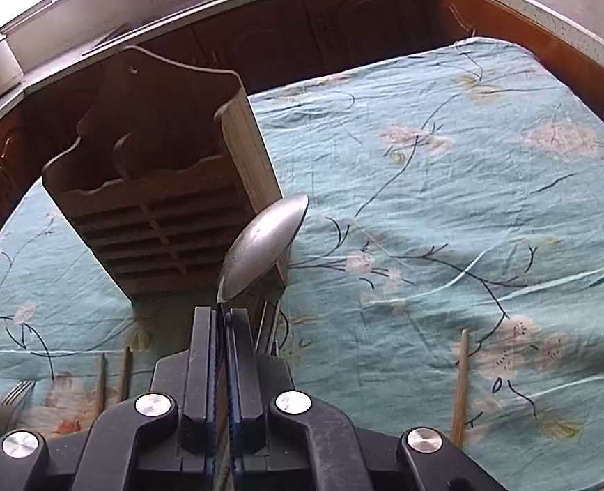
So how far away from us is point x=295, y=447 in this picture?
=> 7.6 cm
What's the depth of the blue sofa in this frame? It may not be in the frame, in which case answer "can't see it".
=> can't see it
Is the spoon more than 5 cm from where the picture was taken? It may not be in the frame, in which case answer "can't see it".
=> yes
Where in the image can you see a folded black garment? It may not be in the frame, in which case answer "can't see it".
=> can't see it
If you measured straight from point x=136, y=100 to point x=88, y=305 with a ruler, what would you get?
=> 19.6 cm
